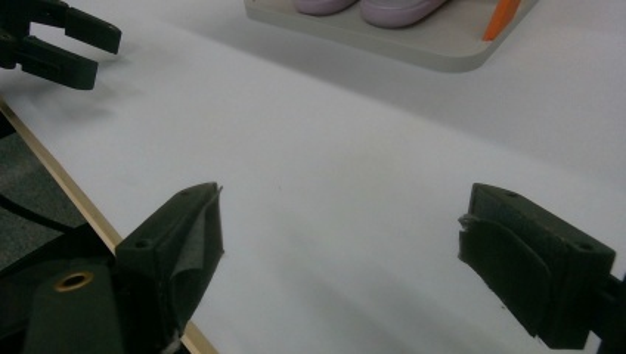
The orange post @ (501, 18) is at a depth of eight inches.
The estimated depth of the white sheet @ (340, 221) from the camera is six inches.
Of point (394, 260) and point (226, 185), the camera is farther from point (226, 185).
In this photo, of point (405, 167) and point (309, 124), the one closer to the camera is point (405, 167).
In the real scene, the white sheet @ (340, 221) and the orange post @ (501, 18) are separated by seven inches, point to point.
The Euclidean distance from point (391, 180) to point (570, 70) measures six inches.
